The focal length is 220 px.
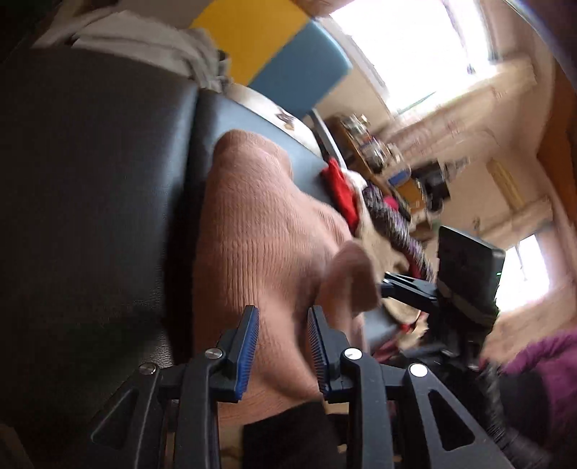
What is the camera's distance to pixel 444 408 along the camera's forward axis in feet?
0.148

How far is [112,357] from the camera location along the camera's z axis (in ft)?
0.389

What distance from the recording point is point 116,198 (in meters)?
0.168

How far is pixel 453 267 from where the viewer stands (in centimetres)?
18.5

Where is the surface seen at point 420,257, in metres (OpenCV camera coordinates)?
(0.394, 0.018, 0.556)

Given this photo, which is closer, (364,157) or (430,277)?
(430,277)

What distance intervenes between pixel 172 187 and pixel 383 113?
1.756 meters

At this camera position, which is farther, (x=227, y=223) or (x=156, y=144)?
(x=156, y=144)

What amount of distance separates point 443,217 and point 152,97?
3223 mm

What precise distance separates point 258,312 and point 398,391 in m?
0.078

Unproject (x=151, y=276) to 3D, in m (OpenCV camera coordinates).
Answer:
(-0.118, 0.022, 0.173)

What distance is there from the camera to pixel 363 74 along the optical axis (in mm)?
1038

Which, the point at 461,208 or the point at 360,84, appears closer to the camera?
the point at 360,84

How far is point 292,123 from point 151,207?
792mm

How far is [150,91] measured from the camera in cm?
24.1

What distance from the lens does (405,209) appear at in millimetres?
1772

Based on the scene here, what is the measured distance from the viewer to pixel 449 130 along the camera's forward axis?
1.210 metres
